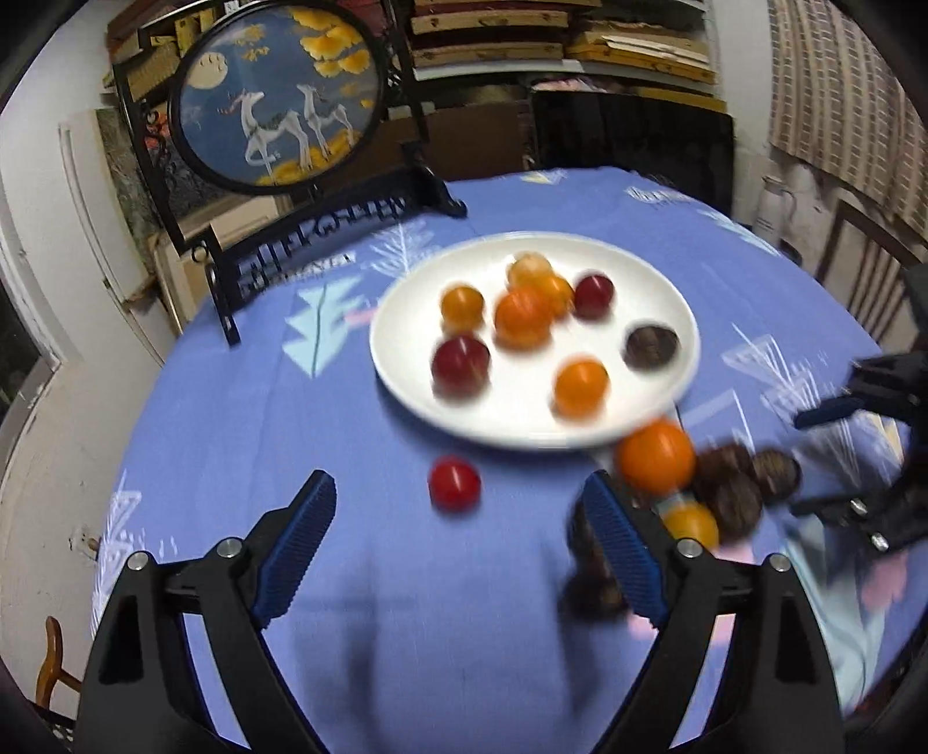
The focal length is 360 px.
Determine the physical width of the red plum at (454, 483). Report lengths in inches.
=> 1.1 in
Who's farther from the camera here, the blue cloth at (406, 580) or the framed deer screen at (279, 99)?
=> the framed deer screen
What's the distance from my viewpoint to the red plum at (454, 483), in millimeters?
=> 182 mm
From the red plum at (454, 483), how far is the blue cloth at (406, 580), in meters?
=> 0.060 m
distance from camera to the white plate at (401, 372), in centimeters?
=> 24.8 cm
